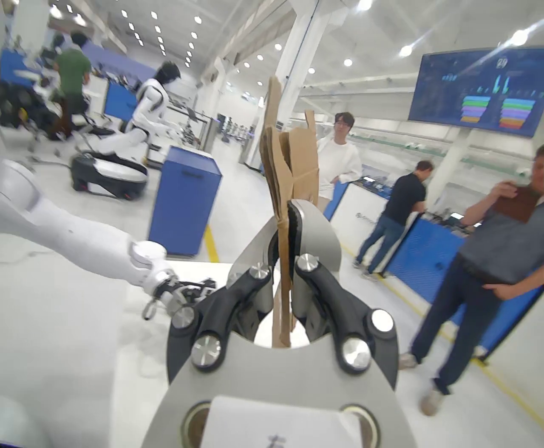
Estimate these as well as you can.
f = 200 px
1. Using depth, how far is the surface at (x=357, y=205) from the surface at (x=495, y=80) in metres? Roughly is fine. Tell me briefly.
Roughly 2.3 meters.
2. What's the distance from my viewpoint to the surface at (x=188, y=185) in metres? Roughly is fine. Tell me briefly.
Close to 1.5 meters.
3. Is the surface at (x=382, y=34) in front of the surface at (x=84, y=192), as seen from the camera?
No
